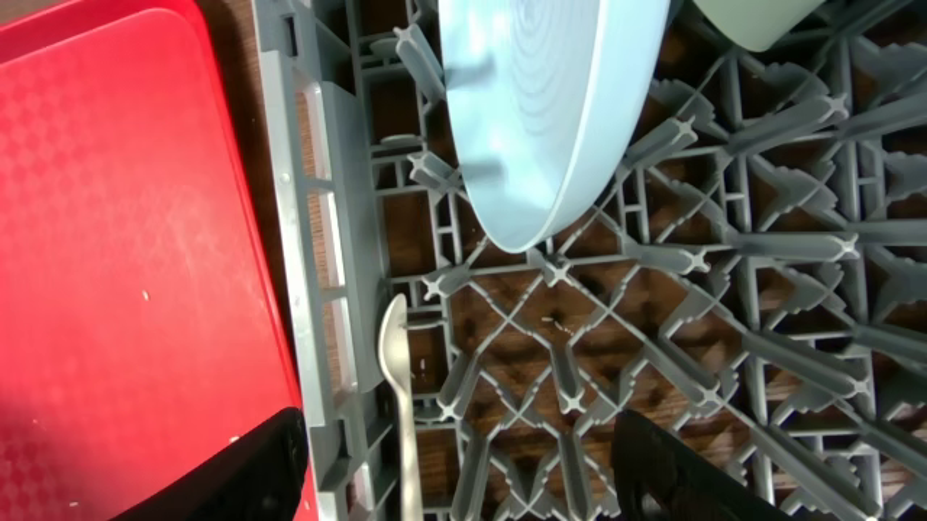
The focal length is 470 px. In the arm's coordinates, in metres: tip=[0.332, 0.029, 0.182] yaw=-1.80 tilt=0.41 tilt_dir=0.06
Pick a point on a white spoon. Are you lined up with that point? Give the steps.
White spoon: pixel (394, 356)
Spot straight below the gripper: (497, 313)
Gap right in the image ≈ -0.057 m
Gap up in the image ≈ -0.026 m
Image right, in the arm's axes = (cos(yaw), sin(yaw)) = (cos(-1.80), sin(-1.80)) = (-0.227, -0.974)
Image up, in the arm's axes = (-sin(yaw), cos(yaw)) = (0.974, -0.227)
Move = gap right × image right + gap up × image up = -0.057 × (-0.227, -0.974) + (-0.026) × (0.974, -0.227) = (-0.012, 0.061) m
Goal = tip + move = (0.332, 0.029) + (-0.012, 0.061) = (0.320, 0.090) m
Length of the move = √((-0.012)² + 0.061²) = 0.062 m
Lined up (within 0.02 m)? 0.062 ≥ 0.02, so no
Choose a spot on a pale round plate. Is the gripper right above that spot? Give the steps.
Pale round plate: pixel (548, 58)
Spot straight below the gripper: (497, 313)
Gap right in the image ≈ 0.022 m
Gap up in the image ≈ 0.108 m
Image right, in the arm's axes = (cos(yaw), sin(yaw)) = (cos(-1.80), sin(-1.80)) = (-0.227, -0.974)
Image up, in the arm's axes = (-sin(yaw), cos(yaw)) = (0.974, -0.227)
Move = gap right × image right + gap up × image up = 0.022 × (-0.227, -0.974) + 0.108 × (0.974, -0.227) = (0.100, -0.046) m
Goal = tip + move = (0.332, 0.029) + (0.100, -0.046) = (0.432, -0.017) m
Length of the move = √(0.100² + (-0.046)²) = 0.110 m
Lined up (within 0.02 m)? 0.110 ≥ 0.02, so no
